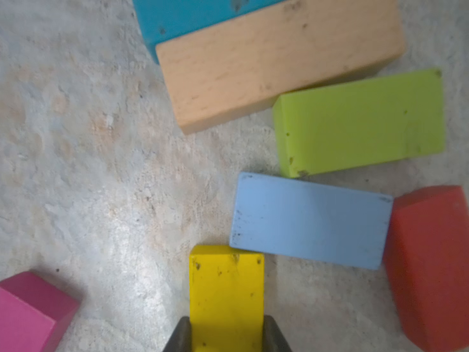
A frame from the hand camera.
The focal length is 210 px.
Which way must the lime-green block at (359, 123) move to reach the plain wood block at (276, 66), left or right?
Answer: left
Seen from the wrist camera, is moving the lime-green block at (359, 123) toward the red block at (438, 269) a move to the right or to the left?
Answer: right
In image coordinates, is the light blue block at (309, 219) located right or left of the red block at (438, 269)?
Answer: left
Would a person carrying the pink block at (10, 329) over to the red block at (438, 269) have to move it toward the right or the left side of the photo?
Answer: right
Against the yellow building block at (226, 292), is the lime-green block at (359, 123) positioned right or left in this shot?
Answer: right
Hey, can you tell me if the light blue block at (309, 219) is narrower than 0.54 in? (Y/N)
Answer: N
